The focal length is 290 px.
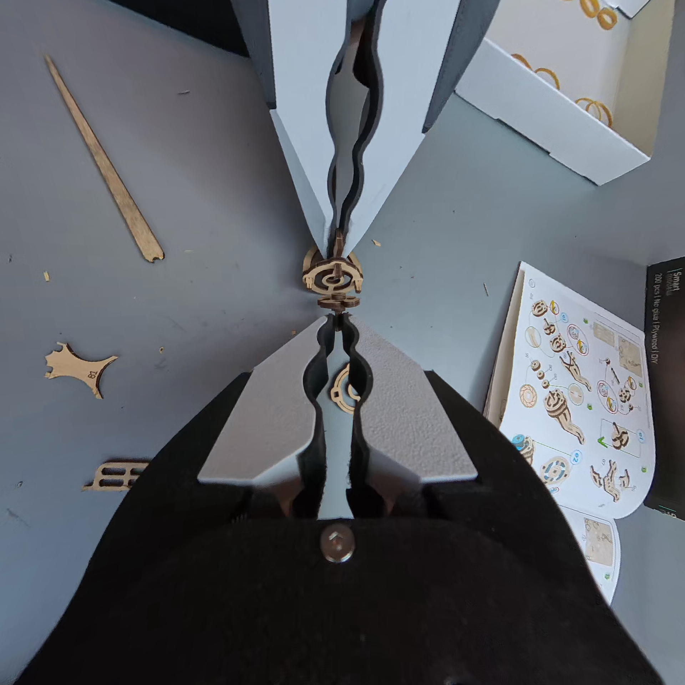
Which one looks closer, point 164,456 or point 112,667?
point 112,667

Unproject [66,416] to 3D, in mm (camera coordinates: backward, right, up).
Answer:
(-130, -125, -33)

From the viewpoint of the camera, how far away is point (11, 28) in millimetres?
133

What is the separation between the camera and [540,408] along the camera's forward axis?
0.186m

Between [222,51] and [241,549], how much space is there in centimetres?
23.3

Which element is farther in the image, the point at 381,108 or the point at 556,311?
the point at 556,311

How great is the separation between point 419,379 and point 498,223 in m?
0.177

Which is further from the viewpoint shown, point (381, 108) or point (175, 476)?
point (381, 108)

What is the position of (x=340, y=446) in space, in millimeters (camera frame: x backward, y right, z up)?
(-165, -1, -60)

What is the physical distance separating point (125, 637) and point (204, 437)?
0.038 meters

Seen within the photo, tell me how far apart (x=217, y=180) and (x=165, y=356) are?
0.098 metres

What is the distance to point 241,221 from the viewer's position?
15.8cm

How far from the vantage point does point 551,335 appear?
0.672ft

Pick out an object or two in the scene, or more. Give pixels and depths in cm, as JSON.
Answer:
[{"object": "small lobed disc", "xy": [338, 302], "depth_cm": 14.2}]

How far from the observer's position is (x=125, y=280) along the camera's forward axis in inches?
5.50

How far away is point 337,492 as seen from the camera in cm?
16.2

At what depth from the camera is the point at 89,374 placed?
13.1 centimetres

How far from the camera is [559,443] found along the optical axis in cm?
18.8
